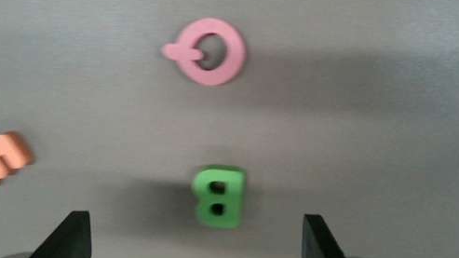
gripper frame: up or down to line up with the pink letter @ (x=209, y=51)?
Up.

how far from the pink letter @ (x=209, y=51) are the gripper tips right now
3.4 in.

